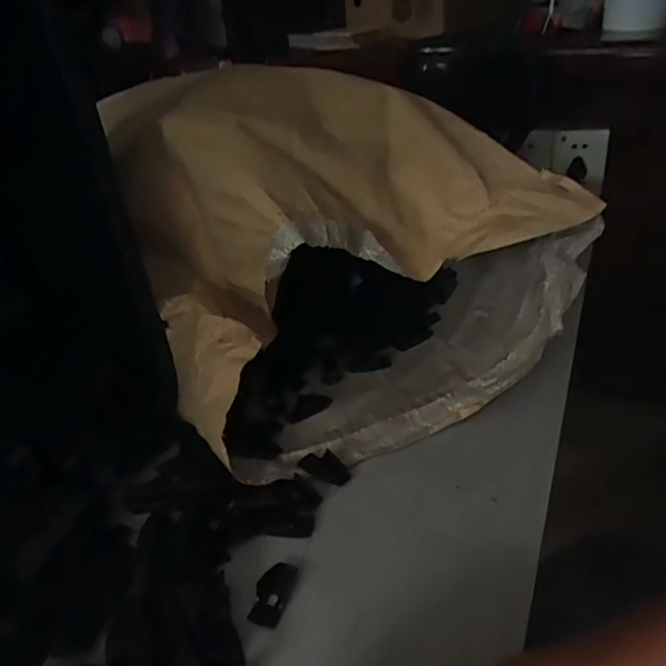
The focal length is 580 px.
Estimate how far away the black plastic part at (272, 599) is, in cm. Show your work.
Edge pixels: (283, 562), (260, 626)
Actual size ≈ 4.2 cm
Size in the image = √((283 - 260)² + (626 - 562)²) = 68 px
Distance = focal length · actual size / size in the image = 580 · 4.2 / 68 = 35.8 cm
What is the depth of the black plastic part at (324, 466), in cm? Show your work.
Edge pixels: (308, 454), (346, 482)
Actual size ≈ 3.7 cm
Size in the image = √((346 - 308)² + (482 - 454)²) = 47 px
Distance = focal length · actual size / size in the image = 580 · 3.7 / 47 = 45.7 cm
